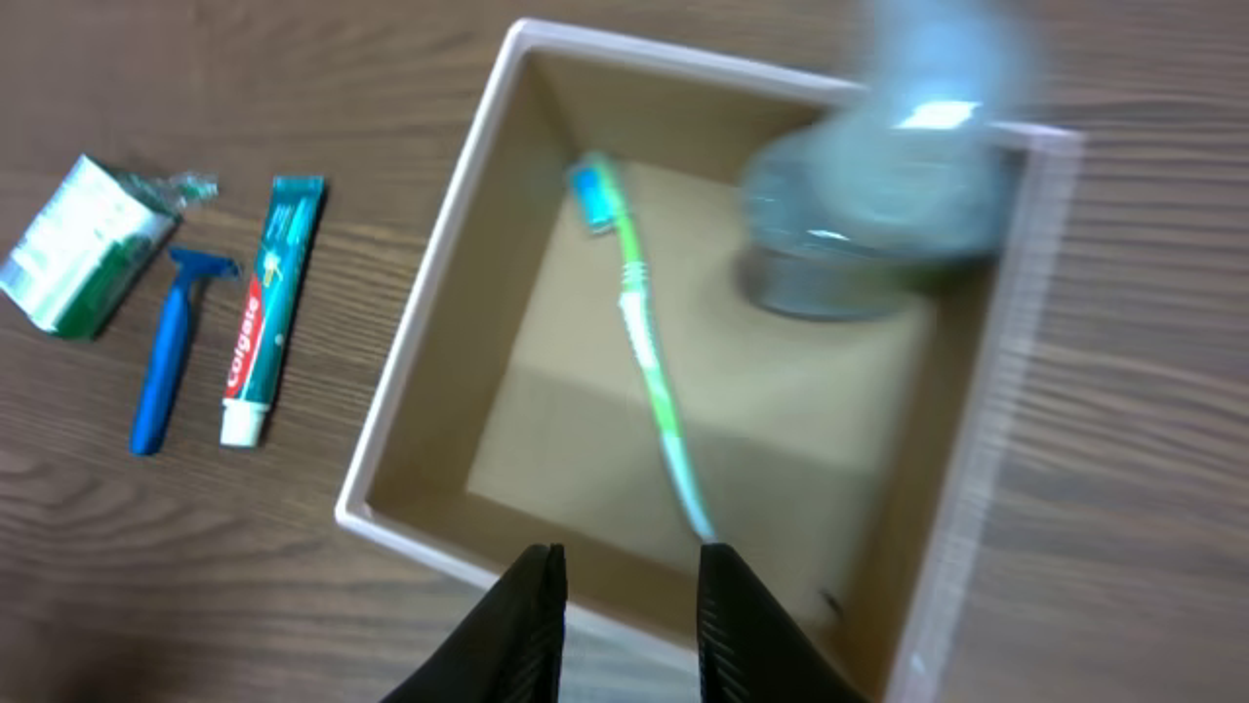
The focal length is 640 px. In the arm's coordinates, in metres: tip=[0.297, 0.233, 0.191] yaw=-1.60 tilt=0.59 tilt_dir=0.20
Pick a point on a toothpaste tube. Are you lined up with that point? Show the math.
Toothpaste tube: at (297, 188)
Spot straight below the gripper: (685, 487)
Offset right in the picture: about -0.209 m
Offset up in the picture: about 0.155 m
Picture right, in the arm's axes = (cos(yaw), sin(yaw)) = (cos(-1.60), sin(-1.60)) = (-0.029, -1.000)
Picture up, in the arm's axes = (-sin(yaw), cos(yaw)) = (1.000, -0.029)
Move = offset right * picture right + offset up * picture up = -0.209 * (-0.029, -1.000) + 0.155 * (1.000, -0.029) = (0.161, 0.205) m
Goal = tip + move = (0.297, 0.233) + (0.161, 0.205) = (0.458, 0.438) m
Length of the move = sqrt(0.161^2 + 0.205^2) = 0.261 m
Lined up (within 0.02 m)? 0.261 >= 0.02, so no
